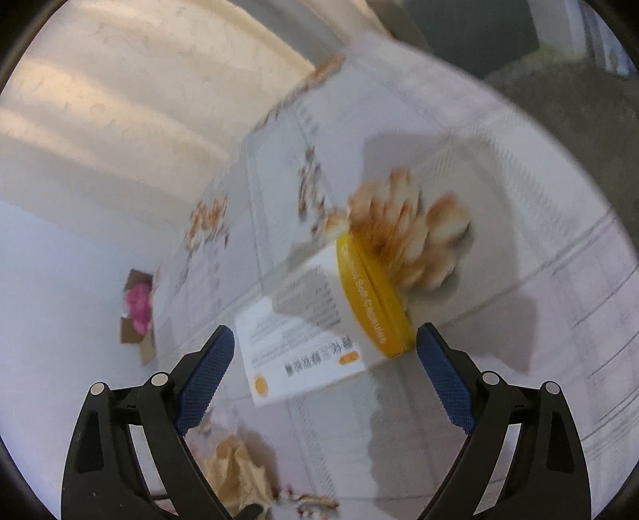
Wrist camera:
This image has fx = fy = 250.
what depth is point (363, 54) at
About 19.8 cm.
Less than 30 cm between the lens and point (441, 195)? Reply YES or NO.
YES.
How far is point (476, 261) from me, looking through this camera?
About 10.6 cm.
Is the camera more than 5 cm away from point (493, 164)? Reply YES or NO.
YES.
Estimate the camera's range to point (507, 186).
About 10.0 cm.
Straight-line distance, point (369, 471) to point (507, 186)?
About 18.1 cm.
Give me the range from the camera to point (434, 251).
About 12.1 cm.
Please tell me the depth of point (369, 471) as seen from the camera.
About 10.7 cm.
